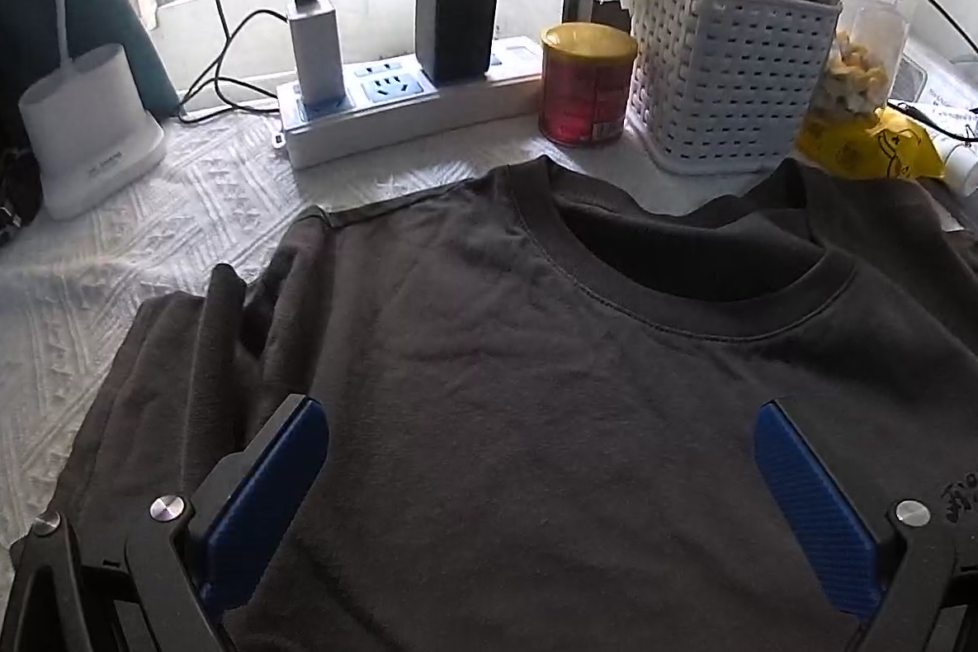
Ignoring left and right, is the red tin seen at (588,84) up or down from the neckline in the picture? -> up
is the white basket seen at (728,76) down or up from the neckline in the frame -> up
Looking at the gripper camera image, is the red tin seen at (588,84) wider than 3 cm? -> Yes
